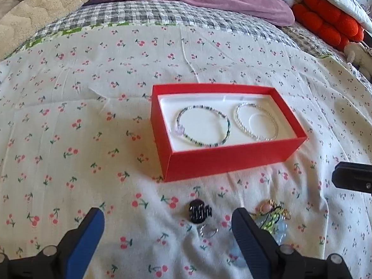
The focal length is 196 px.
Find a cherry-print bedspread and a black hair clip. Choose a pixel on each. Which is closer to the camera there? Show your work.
Cherry-print bedspread: at (16, 138), depth ~ 21.5 cm
Black hair clip: at (199, 210), depth ~ 19.0 cm
Comparison: 19.0 < 21.5
Answer: black hair clip
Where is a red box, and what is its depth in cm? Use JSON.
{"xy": [225, 155], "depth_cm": 18.4}
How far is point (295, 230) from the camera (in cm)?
19.1
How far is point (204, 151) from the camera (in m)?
0.167
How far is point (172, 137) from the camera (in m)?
0.194
